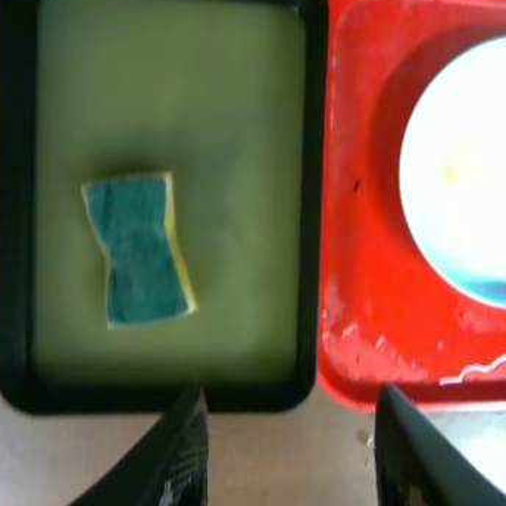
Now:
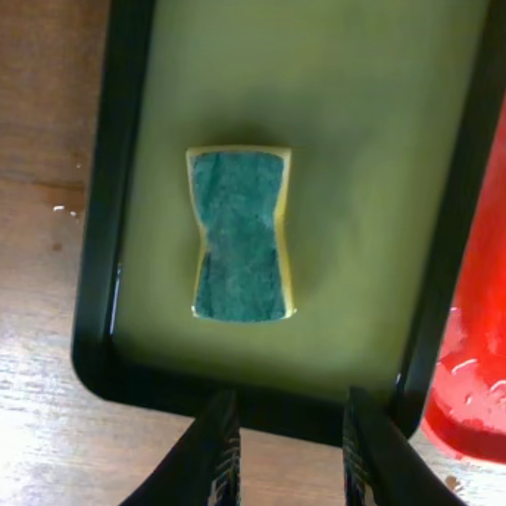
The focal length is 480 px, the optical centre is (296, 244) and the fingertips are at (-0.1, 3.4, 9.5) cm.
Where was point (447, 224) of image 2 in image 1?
[309, 213]
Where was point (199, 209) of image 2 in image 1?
[99, 233]
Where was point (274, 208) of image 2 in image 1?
[163, 221]
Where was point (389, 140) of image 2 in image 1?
[250, 152]
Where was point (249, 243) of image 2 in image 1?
[147, 254]
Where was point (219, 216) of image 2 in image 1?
[117, 235]
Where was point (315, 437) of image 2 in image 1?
[222, 412]
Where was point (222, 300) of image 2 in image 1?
[131, 305]
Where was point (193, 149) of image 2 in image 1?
[86, 183]
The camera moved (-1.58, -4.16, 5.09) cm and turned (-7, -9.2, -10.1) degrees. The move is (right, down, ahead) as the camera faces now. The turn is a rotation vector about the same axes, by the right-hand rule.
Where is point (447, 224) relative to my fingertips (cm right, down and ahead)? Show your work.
Match in image 1: (309, 213)
Lens distortion: small
With the camera's turn undone = (309, 213) rotated by (7, 9.2, 10.1) degrees = (398, 162)
Parallax in y = 162 - 224 = -62 px
Pixels from centre = 162 - 244 = -82 px
Depth = (focal length * move down - pixels from centre * move ahead) / parallax = (480 * (-4.16) - (-82) * 5.09) / (-62) = (-1996.8 - (-417.38)) / (-62) = -1579.42 / (-62) = 25.5 cm
Right of the camera = (x - centre x) * depth / focal length = (447 - 296) * 25.5 / 480 = 8.0 cm
Down from the camera = (y - centre y) * depth / focal length = (224 - 244) * 25.5 / 480 = -1.1 cm
Offset = (right, down, depth) - fingertips = (8.0, -1.1, 25.5) - (-0.1, 3.4, 9.5) = (8.1, -4.5, 16.0) cm
Between the fingers? no
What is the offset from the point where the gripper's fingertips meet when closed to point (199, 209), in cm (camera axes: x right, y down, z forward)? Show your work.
Match in image 1: (99, 233)
Lens distortion: small
With the camera's turn undone = (99, 233) rotated by (7, 9.2, 10.1) degrees = (192, 149)
Parallax in y = 149 - 209 = -60 px
Pixels from centre = 149 - 244 = -95 px
Depth = (focal length * move down - pixels from centre * move ahead) / parallax = (480 * (-4.16) - (-95) * 5.09) / (-60) = (-1996.8 - (-483.55)) / (-60) = -1513.25 / (-60) = 25.2 cm
Right of the camera = (x - centre x) * depth / focal length = (199 - 296) * 25.2 / 480 = -5.1 cm
Down from the camera = (y - centre y) * depth / focal length = (209 - 244) * 25.2 / 480 = -1.8 cm
Offset = (right, down, depth) - fingertips = (-5.1, -1.8, 25.2) - (-0.1, 3.4, 9.5) = (-5.0, -5.2, 15.7) cm
Between the fingers? no
